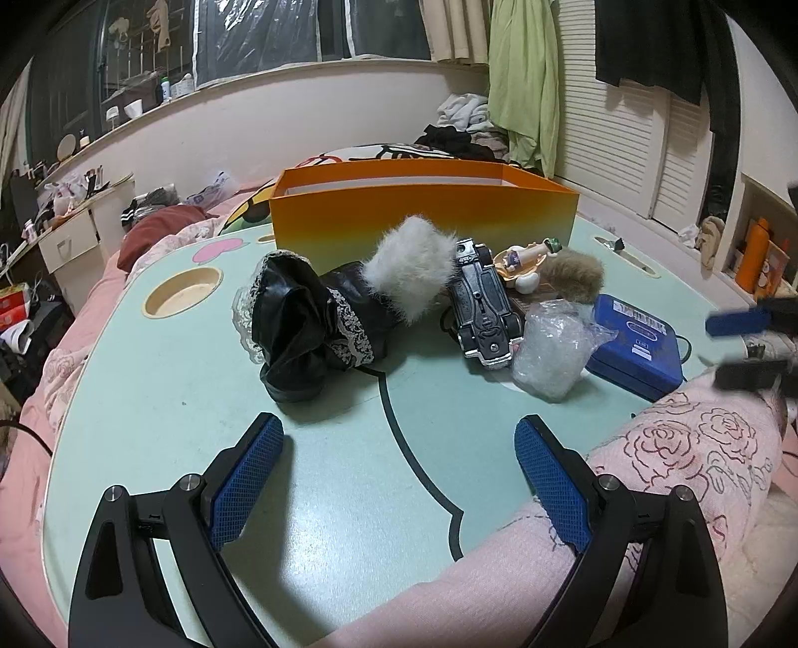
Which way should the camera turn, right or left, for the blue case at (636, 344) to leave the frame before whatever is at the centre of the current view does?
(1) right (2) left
2
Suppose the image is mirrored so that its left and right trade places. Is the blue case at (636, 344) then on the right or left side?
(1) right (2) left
2
